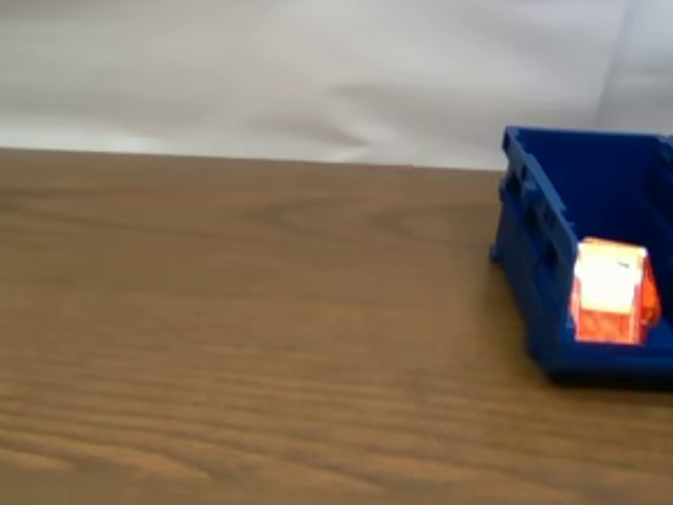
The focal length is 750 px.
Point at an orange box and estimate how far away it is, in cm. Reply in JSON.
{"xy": [612, 294], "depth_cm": 37.2}
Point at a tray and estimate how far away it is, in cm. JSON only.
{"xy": [540, 265], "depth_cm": 38.7}
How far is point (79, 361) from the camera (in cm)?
39.4
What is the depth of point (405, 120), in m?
0.586
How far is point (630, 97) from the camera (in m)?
0.558
